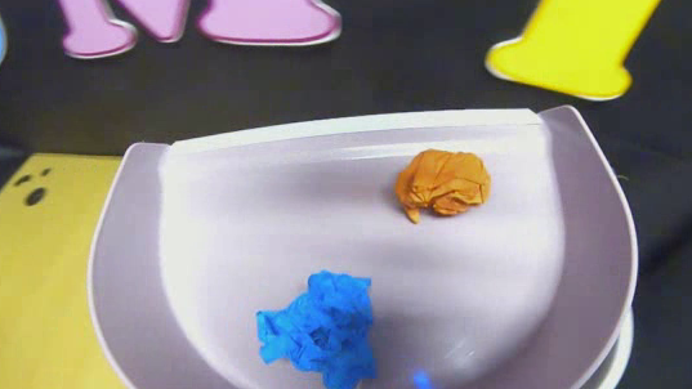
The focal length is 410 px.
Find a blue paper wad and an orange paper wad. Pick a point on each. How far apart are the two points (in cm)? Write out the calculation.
Blue paper wad: at (318, 331), depth ≈ 15.3 cm
Orange paper wad: at (442, 183), depth ≈ 15.4 cm
Gap across the image ≈ 8.0 cm
Depth gap = 15.4 − 15.3 = 0.1 cm
Straight-line distance = √(gap across the image² + depth gap²) = √(8.0² + 0.1²) = 8.0 cm
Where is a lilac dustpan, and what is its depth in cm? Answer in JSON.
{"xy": [507, 296], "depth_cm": 14.9}
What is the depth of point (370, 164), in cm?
17.0
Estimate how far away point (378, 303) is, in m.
0.16
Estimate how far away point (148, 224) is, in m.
0.17
